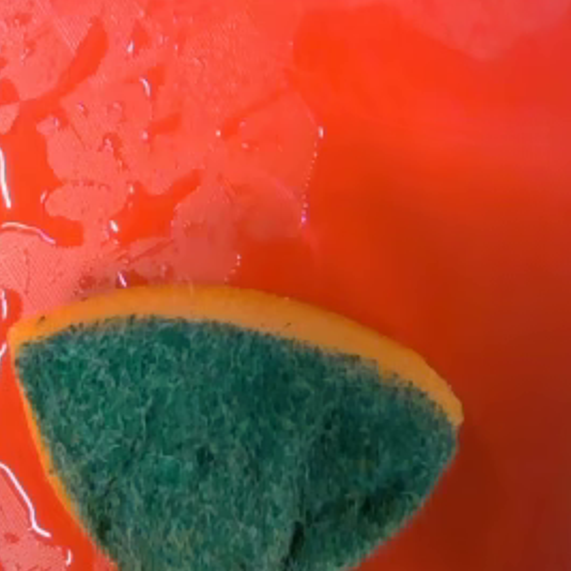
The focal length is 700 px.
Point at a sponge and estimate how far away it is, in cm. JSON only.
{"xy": [242, 426], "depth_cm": 8.2}
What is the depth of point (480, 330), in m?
0.11
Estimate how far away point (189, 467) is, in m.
0.08
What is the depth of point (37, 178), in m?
0.10
